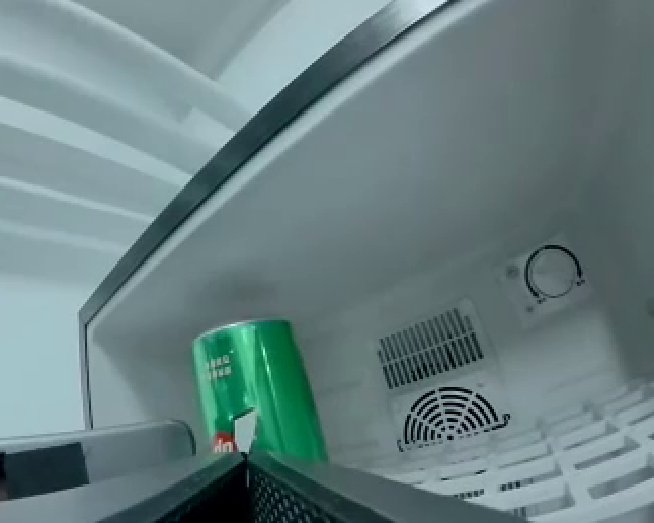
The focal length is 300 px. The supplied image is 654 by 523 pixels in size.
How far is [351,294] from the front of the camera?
0.27 metres

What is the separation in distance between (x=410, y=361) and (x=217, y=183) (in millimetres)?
225

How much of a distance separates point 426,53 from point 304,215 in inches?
3.43

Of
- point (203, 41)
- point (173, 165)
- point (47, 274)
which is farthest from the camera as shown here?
point (203, 41)

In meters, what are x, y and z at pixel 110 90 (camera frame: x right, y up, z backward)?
(-0.607, 0.542, -0.719)

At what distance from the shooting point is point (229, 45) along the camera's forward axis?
123.4 cm

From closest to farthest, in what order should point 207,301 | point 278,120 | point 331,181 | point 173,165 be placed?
1. point 278,120
2. point 331,181
3. point 207,301
4. point 173,165

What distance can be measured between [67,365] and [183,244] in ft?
2.64

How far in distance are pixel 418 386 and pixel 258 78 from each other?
115.8 cm

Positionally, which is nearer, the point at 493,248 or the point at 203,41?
the point at 493,248

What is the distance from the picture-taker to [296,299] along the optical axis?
0.794 ft

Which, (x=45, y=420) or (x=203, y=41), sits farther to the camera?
(x=203, y=41)

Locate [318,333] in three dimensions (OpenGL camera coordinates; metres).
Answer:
(-0.007, -0.076, -0.322)

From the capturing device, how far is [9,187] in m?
0.63

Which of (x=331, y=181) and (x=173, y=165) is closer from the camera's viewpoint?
(x=331, y=181)

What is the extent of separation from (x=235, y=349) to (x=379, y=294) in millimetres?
176

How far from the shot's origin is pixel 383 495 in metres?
0.07

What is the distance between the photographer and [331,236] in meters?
0.18

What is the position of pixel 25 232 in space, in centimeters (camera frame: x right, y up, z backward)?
(-87.3, 12.2, -63.3)

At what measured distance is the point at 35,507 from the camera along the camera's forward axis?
0.113ft

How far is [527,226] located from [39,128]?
1149 millimetres

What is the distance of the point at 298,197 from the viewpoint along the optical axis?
0.14 m

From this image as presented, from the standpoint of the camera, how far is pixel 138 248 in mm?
160
